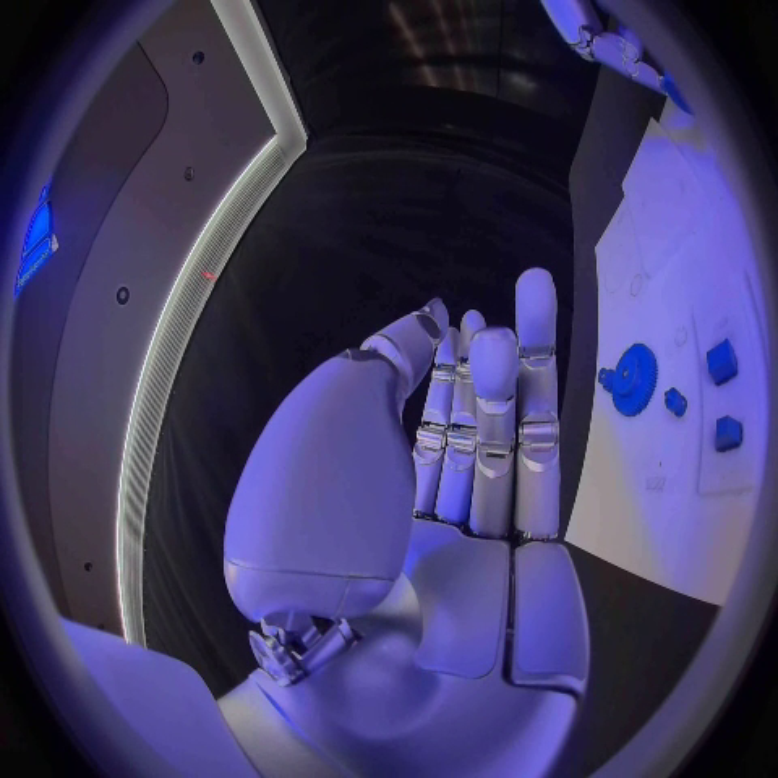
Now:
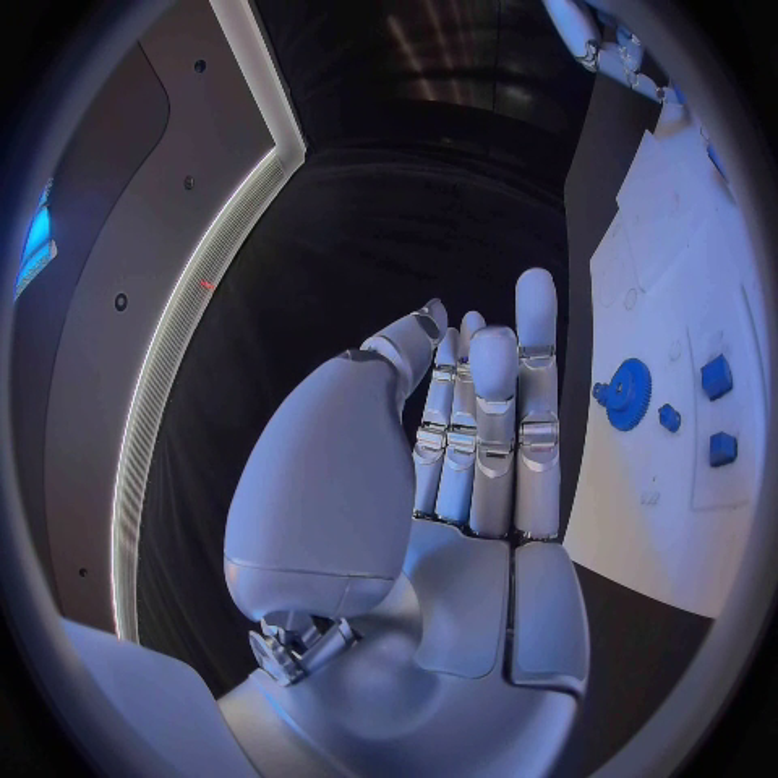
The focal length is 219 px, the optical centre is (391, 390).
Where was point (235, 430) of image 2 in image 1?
[239, 419]
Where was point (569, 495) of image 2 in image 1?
[573, 483]
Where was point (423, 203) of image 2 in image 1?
[426, 190]
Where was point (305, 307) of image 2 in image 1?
[307, 295]
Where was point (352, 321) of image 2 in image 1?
[355, 308]
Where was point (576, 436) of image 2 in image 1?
[580, 423]
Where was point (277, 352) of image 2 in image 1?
[280, 341]
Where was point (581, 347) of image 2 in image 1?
[585, 334]
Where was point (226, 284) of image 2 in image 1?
[227, 274]
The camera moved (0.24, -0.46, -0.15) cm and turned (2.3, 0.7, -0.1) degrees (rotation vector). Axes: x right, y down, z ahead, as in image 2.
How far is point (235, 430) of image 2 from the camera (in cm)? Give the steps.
Match in image 1: (239, 419)
Lens distortion: too large to triangulate
Estimated depth ≈ 75.0 cm
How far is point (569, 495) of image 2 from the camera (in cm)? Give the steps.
Match in image 1: (573, 483)
Lens distortion: too large to triangulate
Estimated depth ≈ 20.6 cm
